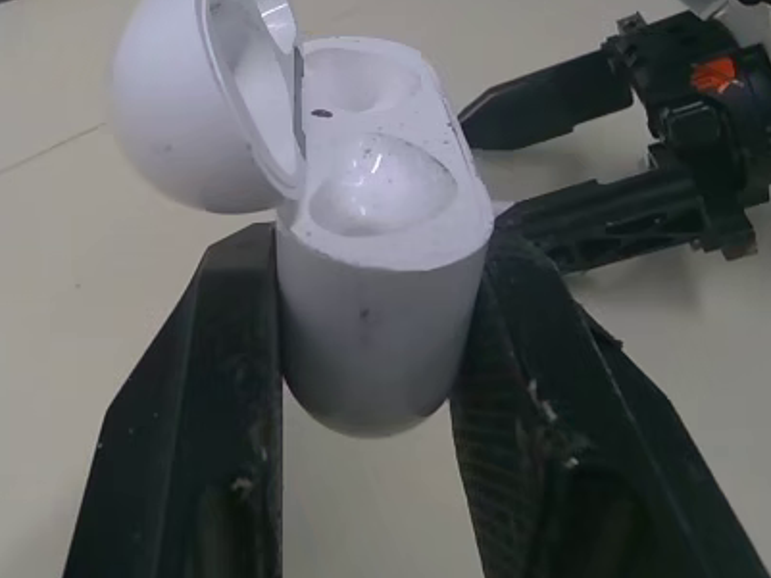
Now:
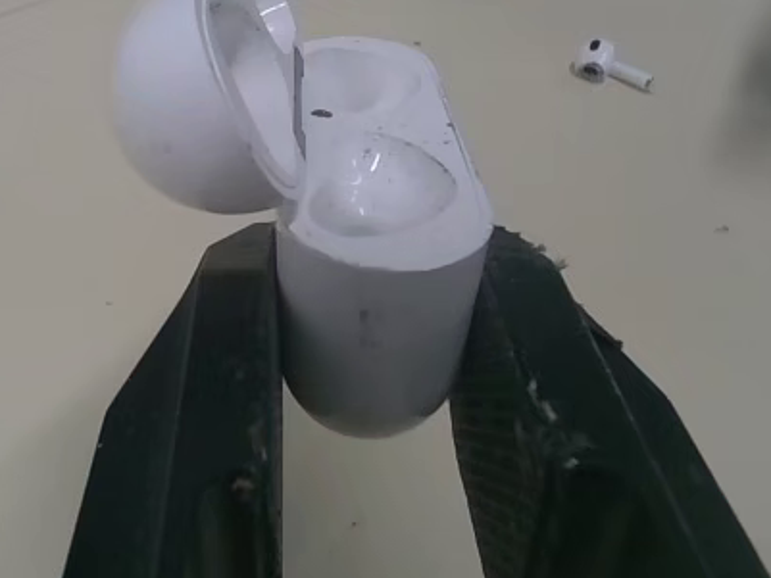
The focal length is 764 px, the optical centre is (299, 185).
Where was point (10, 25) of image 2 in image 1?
[96, 144]
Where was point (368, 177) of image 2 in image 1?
moved
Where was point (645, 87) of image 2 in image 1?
hidden
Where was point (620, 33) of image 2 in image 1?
hidden
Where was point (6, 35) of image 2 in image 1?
[94, 155]
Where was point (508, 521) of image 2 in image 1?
on the gripper
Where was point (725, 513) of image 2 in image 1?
on the gripper
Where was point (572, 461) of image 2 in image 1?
on the gripper
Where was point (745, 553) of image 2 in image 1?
on the gripper
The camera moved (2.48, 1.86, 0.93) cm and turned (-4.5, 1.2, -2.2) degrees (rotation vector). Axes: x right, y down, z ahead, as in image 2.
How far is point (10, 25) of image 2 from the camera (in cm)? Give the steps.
In image 1: (96, 144)
Lens distortion: small
Corrected for the turn = (96, 144) rotated by (4.5, -1.2, 2.2) degrees = (80, 75)
Parallax in x = 80 - 10 = 70 px
Pixels from centre = 80 - 299 = -219 px
Depth = (focal length · move right - pixels from centre · move ahead) / parallax = (764 · 2.48 - (-219) · 0.93) / 70 = (1894.72 - (-203.67)) / 70 = 2098.39 / 70 = 30.0 cm
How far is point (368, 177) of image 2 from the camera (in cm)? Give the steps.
In image 1: it moved, so can't triangulate
Depth ≈ 7.4 cm
